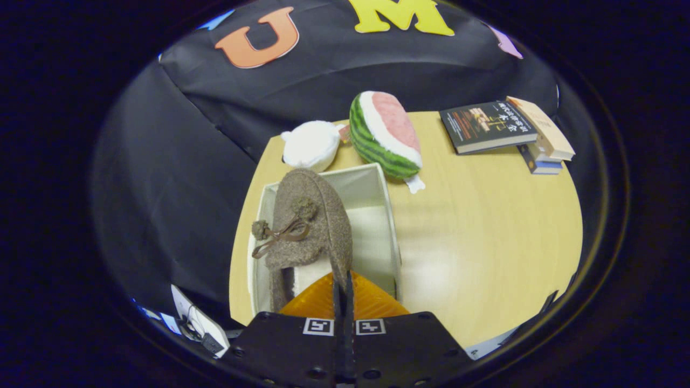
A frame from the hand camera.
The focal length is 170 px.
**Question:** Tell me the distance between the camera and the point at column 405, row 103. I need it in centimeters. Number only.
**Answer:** 56

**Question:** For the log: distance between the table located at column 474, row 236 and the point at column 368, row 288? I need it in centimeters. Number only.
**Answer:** 29

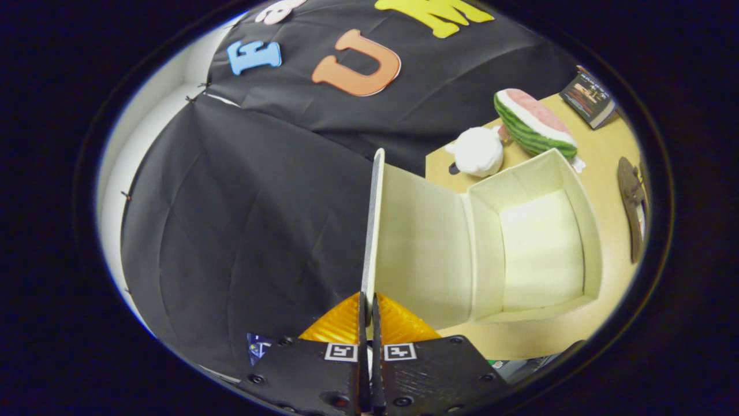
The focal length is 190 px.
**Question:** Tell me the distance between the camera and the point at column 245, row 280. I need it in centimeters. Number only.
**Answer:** 58

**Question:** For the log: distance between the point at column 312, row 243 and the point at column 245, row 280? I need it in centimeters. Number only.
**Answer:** 37

